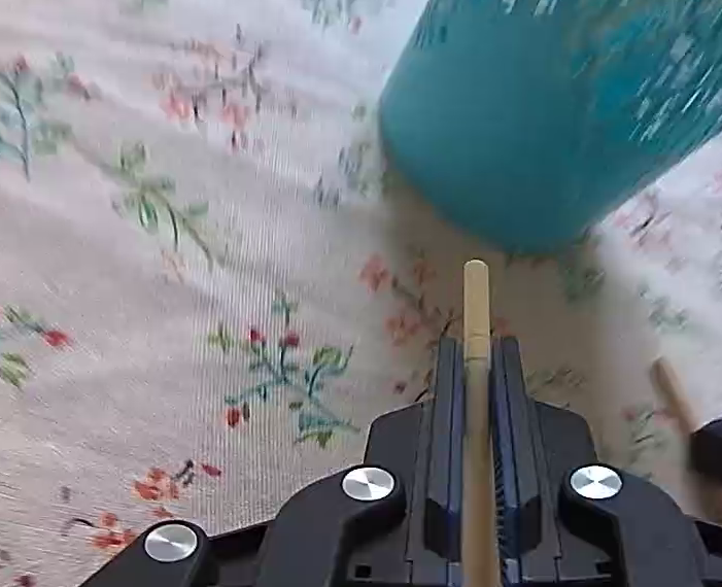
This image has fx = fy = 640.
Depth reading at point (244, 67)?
About 0.213 metres
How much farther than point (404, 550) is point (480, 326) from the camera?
About 0.059 metres
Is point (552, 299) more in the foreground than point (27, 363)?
No
